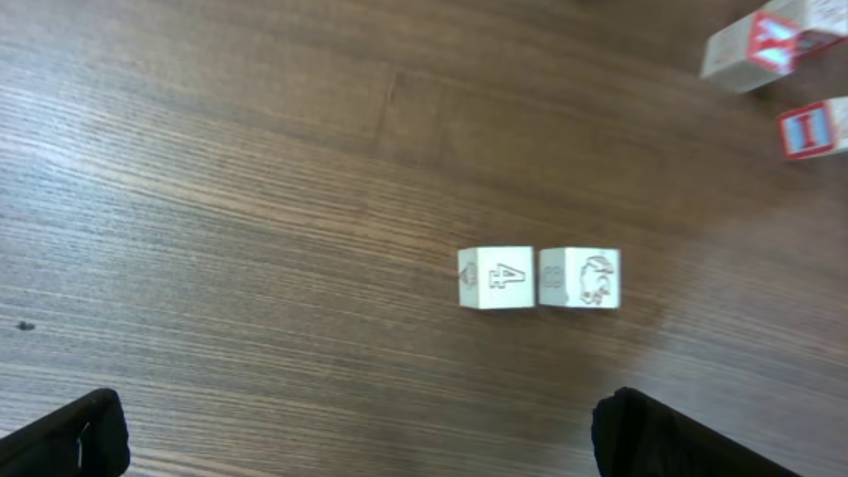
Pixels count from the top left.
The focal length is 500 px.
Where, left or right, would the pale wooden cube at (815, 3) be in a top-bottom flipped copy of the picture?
right
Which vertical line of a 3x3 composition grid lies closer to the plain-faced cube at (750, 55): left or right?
right
